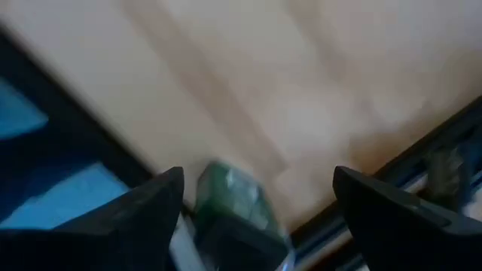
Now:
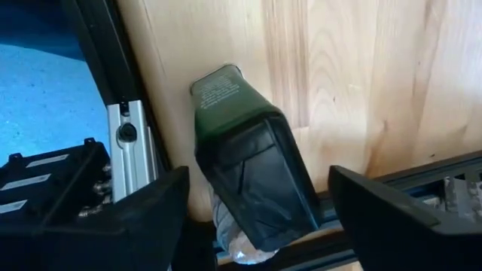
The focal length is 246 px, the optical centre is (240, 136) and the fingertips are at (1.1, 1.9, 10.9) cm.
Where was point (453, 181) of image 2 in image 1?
[431, 157]
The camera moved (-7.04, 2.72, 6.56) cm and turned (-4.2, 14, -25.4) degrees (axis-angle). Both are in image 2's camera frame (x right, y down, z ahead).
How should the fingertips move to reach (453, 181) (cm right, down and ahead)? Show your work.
Same point in image 1: (431, 157)
Lens distortion: small
Corrected for the turn = (431, 157) rotated by (4.2, -14, 25.4) degrees = (330, 194)
Parallax in x = 330 - 453 = -123 px
Pixels from centre = 330 - 240 = 90 px
Depth = (focal length * move right - pixels from centre * move ahead) / parallax = (246 * (-7.04) - 90 * 6.56) / (-123) = (-1731.84 - 590.4) / (-123) = -2322.24 / (-123) = 18.9 cm
Right of the camera = (x - centre x) * depth / focal length = (453 - 240) * 18.9 / 246 = 16.4 cm
Down from the camera = (y - centre y) * depth / focal length = (181 - 136) * 18.9 / 246 = 3.5 cm
From the fingertips = (right, down, depth) - fingertips = (16.4, 3.5, 18.9) - (1.1, 1.9, 10.9) = (15.3, 1.6, 8.0) cm
Between the fingers? no
